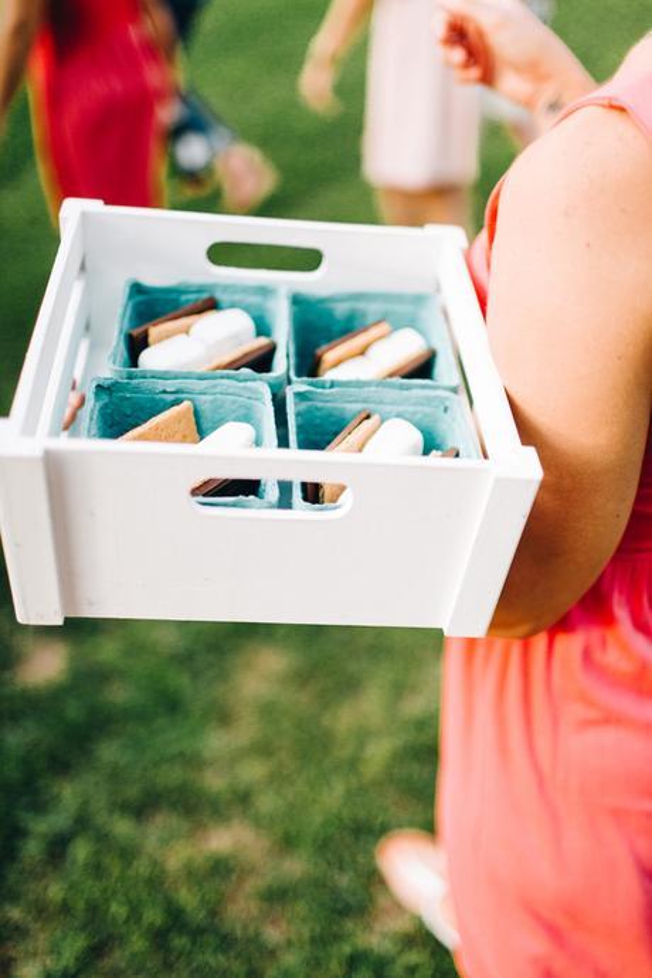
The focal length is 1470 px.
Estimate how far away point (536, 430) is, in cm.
78.8
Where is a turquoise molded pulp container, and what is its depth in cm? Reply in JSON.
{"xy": [209, 416], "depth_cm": 87.1}
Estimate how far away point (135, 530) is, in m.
0.798
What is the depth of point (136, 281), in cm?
93.8
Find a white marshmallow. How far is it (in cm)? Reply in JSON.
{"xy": [175, 355], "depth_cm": 89.9}
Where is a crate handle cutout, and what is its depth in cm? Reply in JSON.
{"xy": [254, 499], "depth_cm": 80.6}
